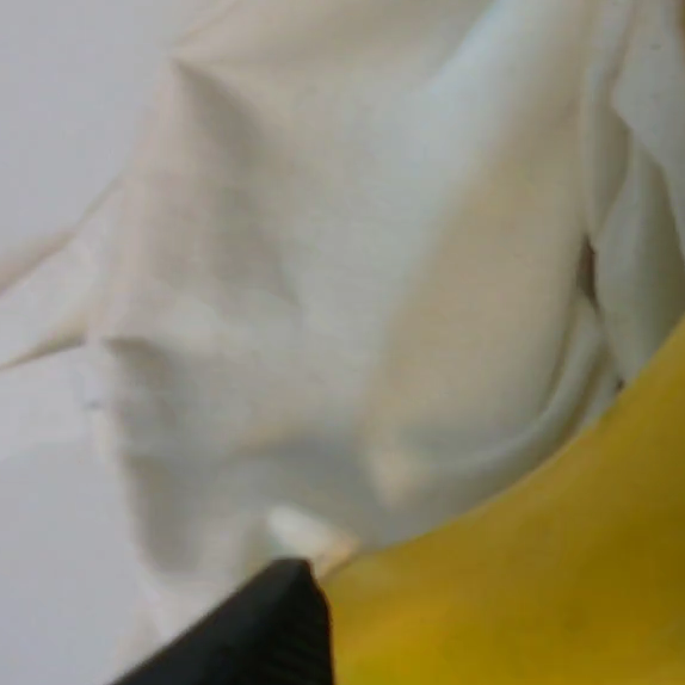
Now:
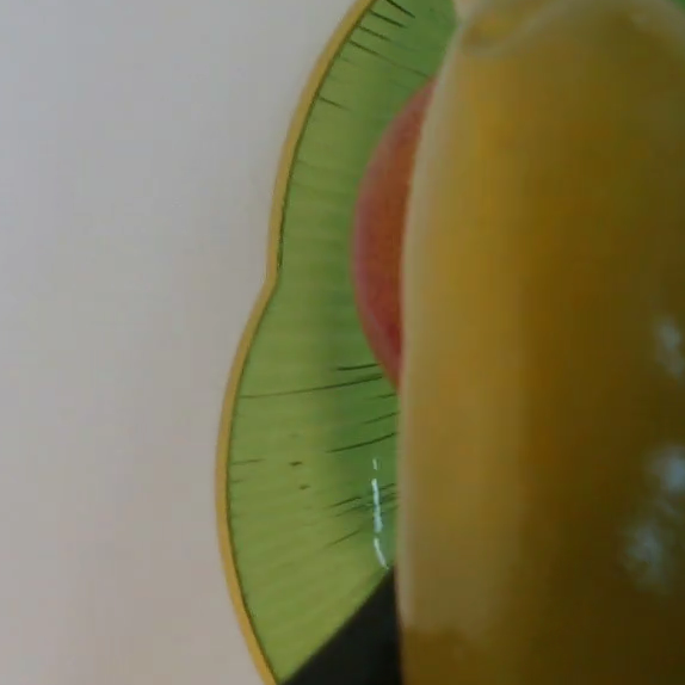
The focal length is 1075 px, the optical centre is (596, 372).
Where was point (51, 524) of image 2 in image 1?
out of view
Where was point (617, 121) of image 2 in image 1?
moved
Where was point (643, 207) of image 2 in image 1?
moved
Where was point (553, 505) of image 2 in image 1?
moved
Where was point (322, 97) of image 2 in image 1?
out of view
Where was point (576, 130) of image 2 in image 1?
moved
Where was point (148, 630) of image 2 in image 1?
out of view
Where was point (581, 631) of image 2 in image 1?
moved
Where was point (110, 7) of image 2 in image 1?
out of view
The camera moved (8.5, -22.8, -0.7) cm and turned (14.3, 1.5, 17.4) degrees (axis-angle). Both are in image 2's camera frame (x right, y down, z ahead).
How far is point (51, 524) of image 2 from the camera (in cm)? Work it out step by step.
Match in image 1: out of view, so can't triangulate
Depth ~ 25.6 cm
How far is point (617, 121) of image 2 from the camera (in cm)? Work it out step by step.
Match in image 1: it moved, so can't triangulate
Depth ~ 7.7 cm
